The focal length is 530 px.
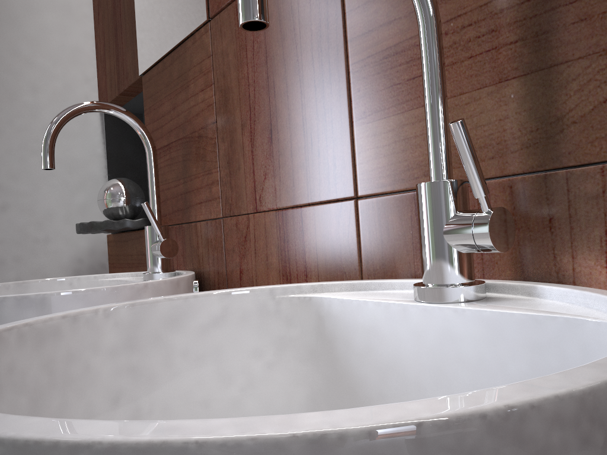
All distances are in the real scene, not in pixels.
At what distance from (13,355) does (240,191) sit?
46 centimetres

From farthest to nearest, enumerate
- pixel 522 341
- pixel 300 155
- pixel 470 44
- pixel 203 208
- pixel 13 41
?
1. pixel 13 41
2. pixel 203 208
3. pixel 300 155
4. pixel 470 44
5. pixel 522 341

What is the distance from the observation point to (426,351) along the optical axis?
0.41 metres

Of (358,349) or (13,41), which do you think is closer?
(358,349)

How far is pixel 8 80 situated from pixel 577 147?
4.13ft

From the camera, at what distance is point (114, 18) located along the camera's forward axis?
1.22 meters

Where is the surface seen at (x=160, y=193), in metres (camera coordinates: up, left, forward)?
(0.07, 0.28, 1.04)

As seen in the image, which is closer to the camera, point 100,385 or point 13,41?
point 100,385

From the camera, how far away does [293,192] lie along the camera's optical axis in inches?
26.7

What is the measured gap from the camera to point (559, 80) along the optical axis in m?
0.40

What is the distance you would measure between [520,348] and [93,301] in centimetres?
52

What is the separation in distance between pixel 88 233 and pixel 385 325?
96 centimetres

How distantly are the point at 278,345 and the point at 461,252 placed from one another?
0.69 ft

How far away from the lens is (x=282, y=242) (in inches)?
27.7

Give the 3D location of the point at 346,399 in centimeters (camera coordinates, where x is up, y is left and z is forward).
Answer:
(-16, -4, 49)

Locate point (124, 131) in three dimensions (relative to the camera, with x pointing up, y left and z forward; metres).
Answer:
(0.25, 0.47, 1.38)

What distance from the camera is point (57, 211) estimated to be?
1.28 meters

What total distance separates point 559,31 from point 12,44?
1.25m

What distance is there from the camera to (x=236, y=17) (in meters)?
0.78

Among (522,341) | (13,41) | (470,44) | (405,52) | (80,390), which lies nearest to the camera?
(522,341)

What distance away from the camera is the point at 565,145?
0.40 meters

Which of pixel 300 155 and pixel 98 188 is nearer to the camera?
pixel 300 155

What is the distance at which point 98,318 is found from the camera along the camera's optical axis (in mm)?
437
